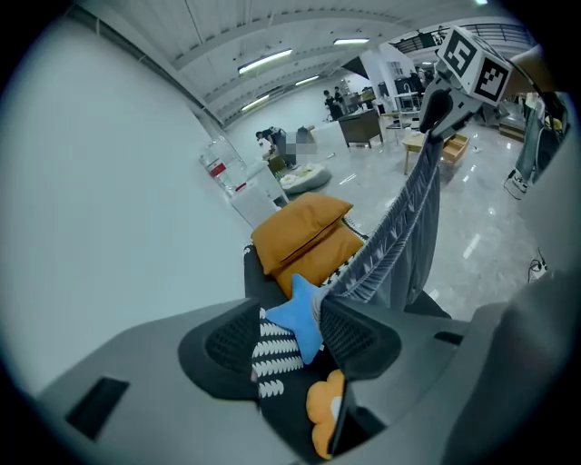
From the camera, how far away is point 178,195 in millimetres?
558

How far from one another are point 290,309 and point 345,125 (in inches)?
166.90

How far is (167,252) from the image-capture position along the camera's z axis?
355mm

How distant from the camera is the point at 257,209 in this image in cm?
127.7

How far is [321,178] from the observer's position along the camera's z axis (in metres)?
2.470

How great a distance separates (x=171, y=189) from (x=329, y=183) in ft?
8.032

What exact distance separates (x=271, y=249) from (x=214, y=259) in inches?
10.83

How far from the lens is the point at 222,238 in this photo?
73.2 cm

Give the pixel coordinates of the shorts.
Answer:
(408,228)

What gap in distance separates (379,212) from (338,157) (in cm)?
243.9

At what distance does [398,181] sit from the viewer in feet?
5.228

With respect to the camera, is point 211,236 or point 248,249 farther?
point 248,249

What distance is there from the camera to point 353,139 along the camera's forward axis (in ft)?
10.078

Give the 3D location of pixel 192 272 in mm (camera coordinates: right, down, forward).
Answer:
(-338, 151, 406)

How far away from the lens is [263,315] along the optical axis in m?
0.500

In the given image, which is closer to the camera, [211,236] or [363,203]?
[211,236]

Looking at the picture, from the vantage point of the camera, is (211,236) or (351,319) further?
(211,236)

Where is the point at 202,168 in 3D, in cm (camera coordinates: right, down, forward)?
(-75.1, -53.3, 101.9)
